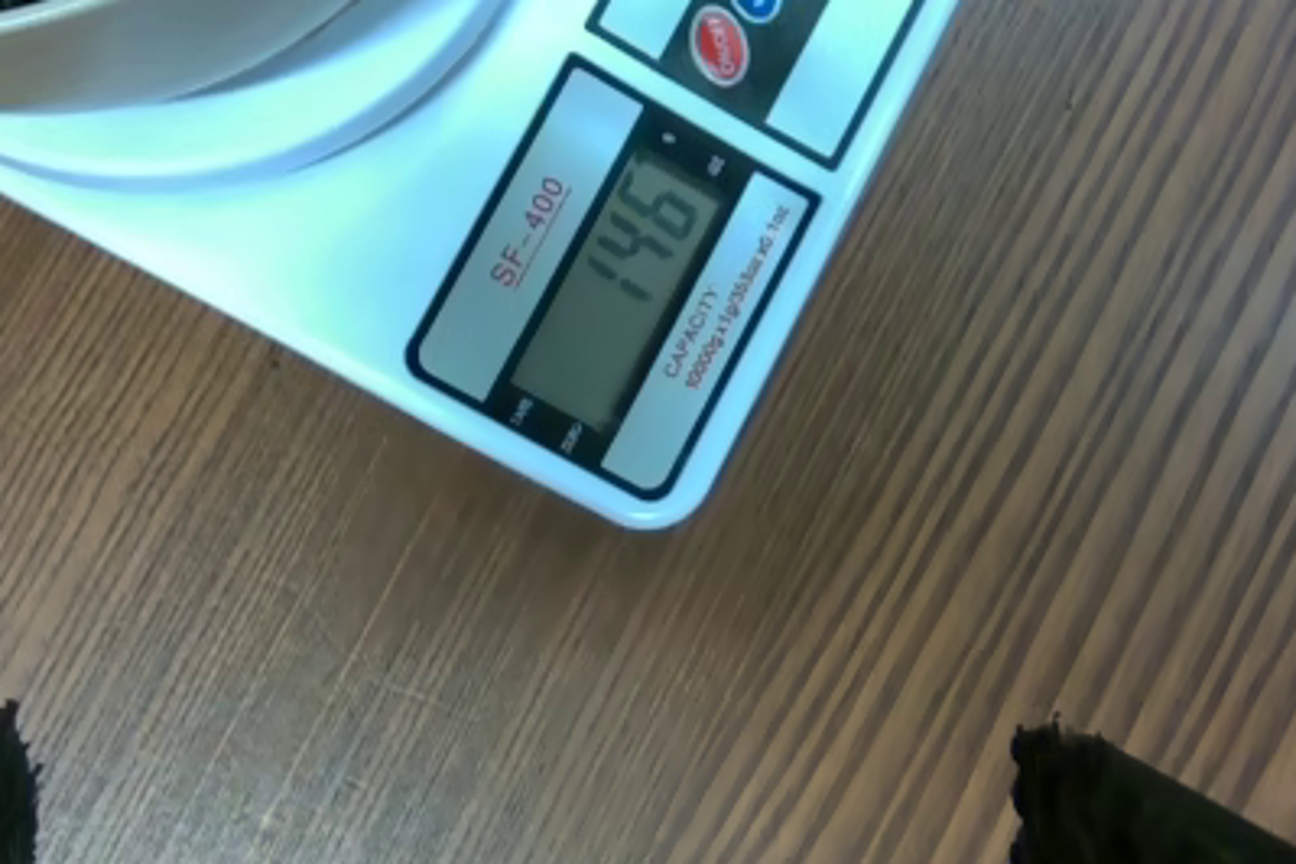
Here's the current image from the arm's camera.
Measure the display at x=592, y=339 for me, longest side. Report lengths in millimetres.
I'd say 50 mm.
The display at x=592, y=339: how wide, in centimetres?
Maybe 2.0 cm.
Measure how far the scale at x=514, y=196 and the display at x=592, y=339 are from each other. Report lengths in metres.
Looks like 0.030 m.
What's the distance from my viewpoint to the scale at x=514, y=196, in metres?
0.198 m.
